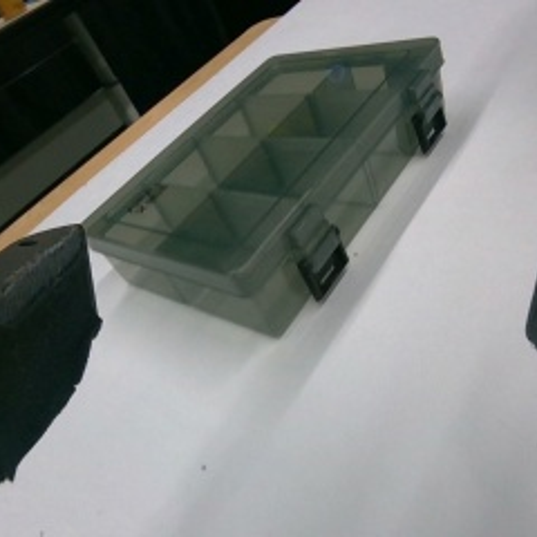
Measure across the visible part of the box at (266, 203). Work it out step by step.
Physical size: about 20.5 cm
Endpoints: (164, 294), (439, 51)
Size in the image = sqrt((439 - 164)^2 + (294 - 51)^2) = 367 px
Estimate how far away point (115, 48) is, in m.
1.785
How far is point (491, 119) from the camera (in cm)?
28.6
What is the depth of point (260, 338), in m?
0.227
